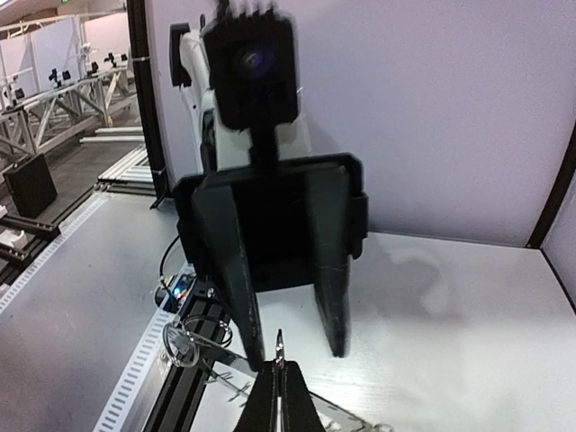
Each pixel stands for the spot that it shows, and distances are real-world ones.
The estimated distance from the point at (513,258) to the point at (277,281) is 68.6 centimetres.
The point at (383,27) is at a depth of 47.0 centimetres.
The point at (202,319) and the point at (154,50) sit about 56.3 centimetres from each other.
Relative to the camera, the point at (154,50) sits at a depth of 57.5 centimetres.
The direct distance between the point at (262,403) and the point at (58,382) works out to 48.0 centimetres.
